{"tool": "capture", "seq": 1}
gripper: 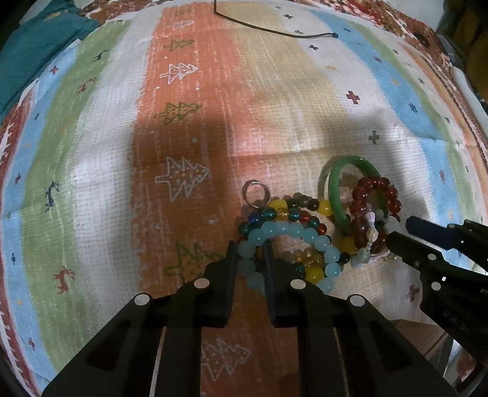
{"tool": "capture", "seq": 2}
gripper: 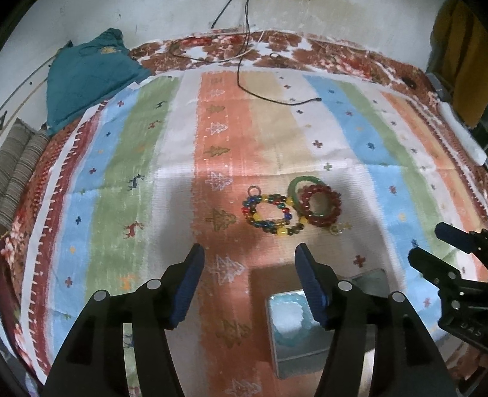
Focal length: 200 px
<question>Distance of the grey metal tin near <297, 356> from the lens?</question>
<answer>approximately 17.5cm</answer>
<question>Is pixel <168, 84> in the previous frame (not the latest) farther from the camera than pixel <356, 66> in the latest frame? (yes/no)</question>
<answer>no</answer>
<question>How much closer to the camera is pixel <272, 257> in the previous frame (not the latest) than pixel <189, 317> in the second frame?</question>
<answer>9.2cm</answer>
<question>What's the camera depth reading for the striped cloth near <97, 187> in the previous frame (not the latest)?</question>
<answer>approximately 12.8cm</answer>
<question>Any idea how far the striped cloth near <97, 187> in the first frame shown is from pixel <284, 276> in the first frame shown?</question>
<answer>approximately 15.4cm</answer>
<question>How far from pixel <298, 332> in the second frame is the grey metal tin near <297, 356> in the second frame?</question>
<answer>approximately 3.3cm</answer>
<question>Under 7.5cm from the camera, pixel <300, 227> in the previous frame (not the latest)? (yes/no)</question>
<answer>no</answer>
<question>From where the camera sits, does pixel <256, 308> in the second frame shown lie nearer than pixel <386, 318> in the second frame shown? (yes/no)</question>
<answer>no</answer>
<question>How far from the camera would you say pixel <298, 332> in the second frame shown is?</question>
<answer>approximately 19.1cm</answer>
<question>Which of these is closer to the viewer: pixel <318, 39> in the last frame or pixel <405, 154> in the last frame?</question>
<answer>pixel <405, 154> in the last frame</answer>
